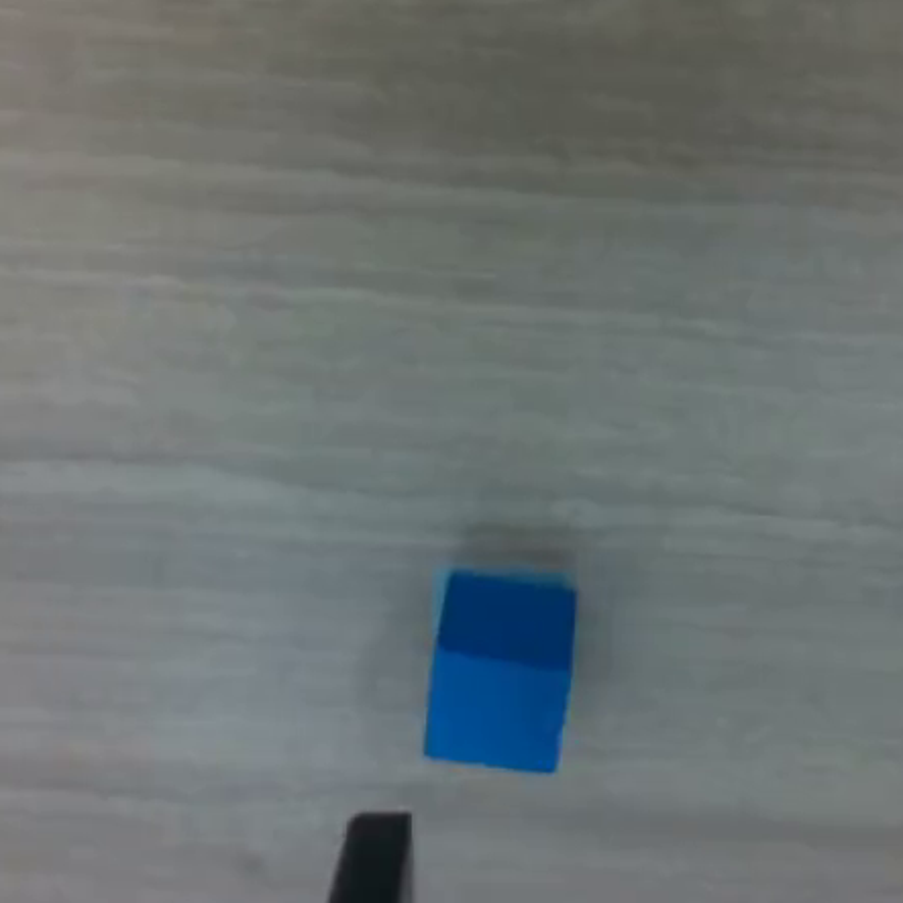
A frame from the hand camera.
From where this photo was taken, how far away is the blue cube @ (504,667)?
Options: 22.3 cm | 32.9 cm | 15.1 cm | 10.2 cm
22.3 cm
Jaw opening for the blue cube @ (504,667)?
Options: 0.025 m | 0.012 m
0.025 m
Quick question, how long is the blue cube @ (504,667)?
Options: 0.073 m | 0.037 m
0.037 m
